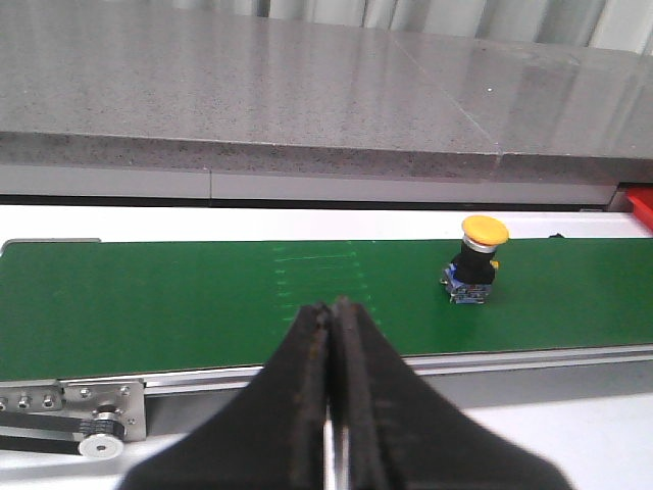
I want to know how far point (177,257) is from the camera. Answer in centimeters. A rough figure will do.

45 centimeters

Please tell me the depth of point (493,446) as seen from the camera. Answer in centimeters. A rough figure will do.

6 centimeters

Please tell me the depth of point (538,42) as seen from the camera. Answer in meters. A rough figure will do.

1.31 meters

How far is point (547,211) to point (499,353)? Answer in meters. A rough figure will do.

0.41 meters

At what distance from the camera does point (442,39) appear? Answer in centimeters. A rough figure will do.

118 centimeters

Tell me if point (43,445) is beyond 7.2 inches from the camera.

yes

